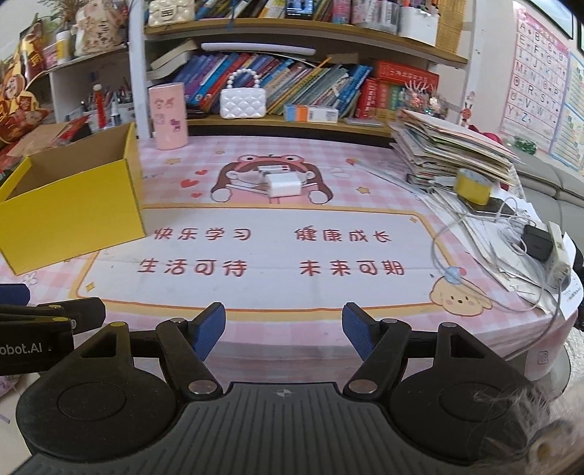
Give me the depth of the spot at (158, 125). Reply in plain English.
Answer: In camera coordinates, the spot at (158, 125) has a depth of 0.568 metres.
Please tell me the depth of the spot at (238, 222) as seen from the camera. Reply in plain English.
Answer: The spot at (238, 222) lies at roughly 0.386 metres from the camera.
Let me know the depth of the spot at (181, 84). Reply in plain English.
Answer: The camera sees the spot at (181, 84) at a depth of 0.537 metres.
quick check: the spot at (59, 320) or the spot at (465, 94) closer to cam? Reply in plain English.
Answer: Of the spot at (59, 320) and the spot at (465, 94), the shallower in depth is the spot at (59, 320).
